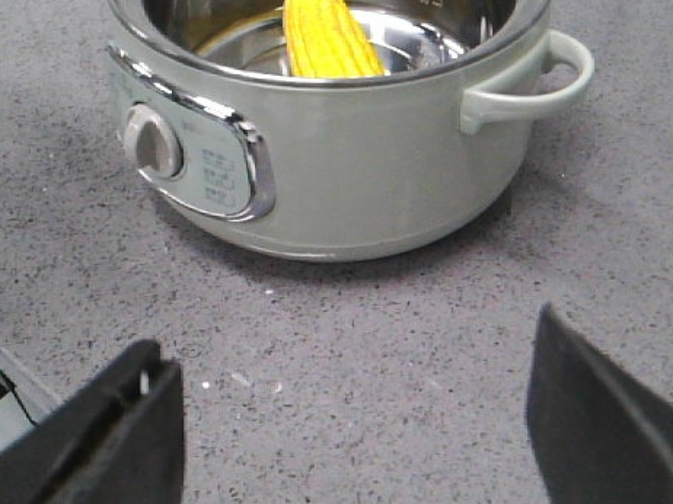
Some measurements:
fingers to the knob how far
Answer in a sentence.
The straight-line distance between the gripper tips and the knob is 25.9 cm.
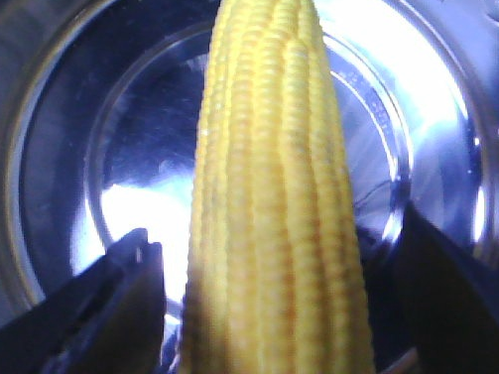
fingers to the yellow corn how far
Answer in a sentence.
The straight-line distance between the gripper tips and the yellow corn is 2.2 cm.
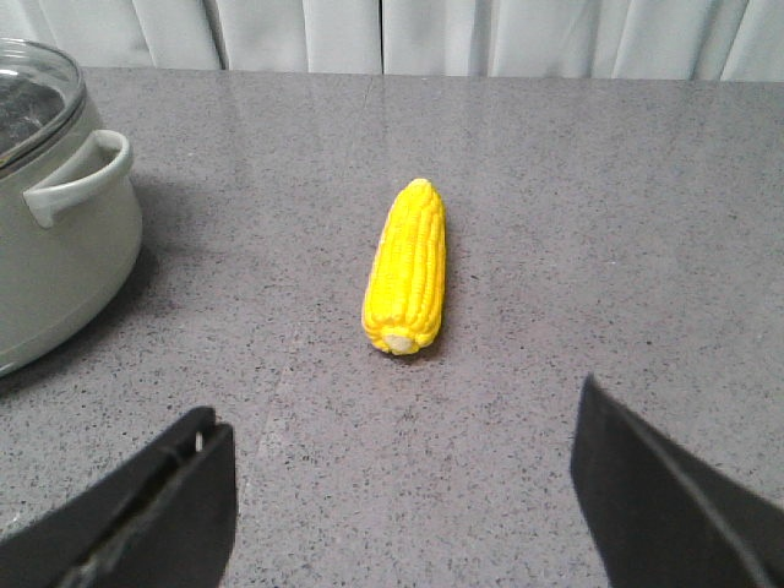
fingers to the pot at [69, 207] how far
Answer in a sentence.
The straight-line distance between the gripper tips and the pot is 29.5 cm.
